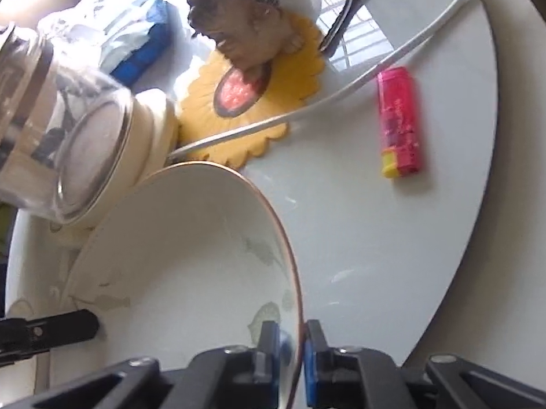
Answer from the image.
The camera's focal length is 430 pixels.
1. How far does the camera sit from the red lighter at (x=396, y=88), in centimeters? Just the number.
27.6
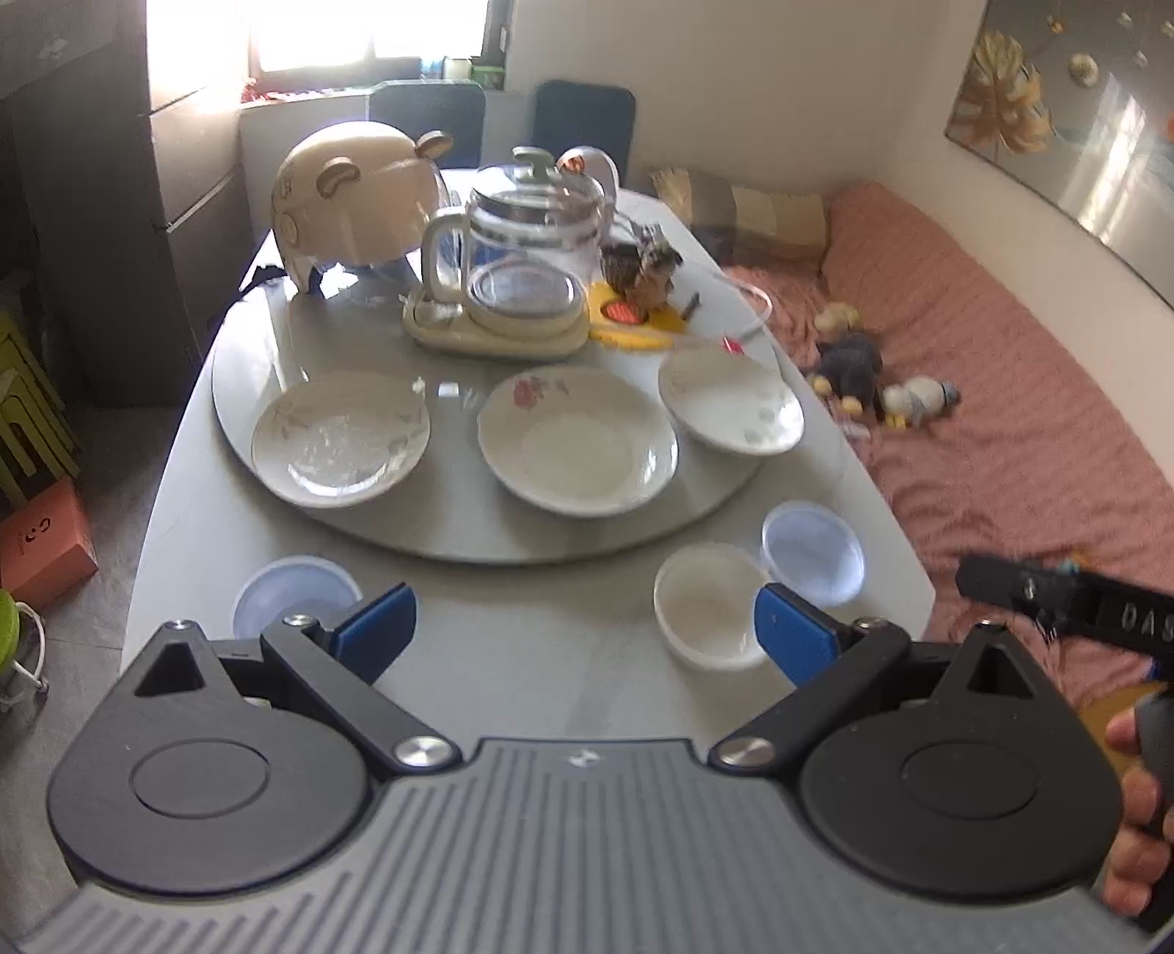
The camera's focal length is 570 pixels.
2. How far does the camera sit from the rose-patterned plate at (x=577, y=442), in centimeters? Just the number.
61.2
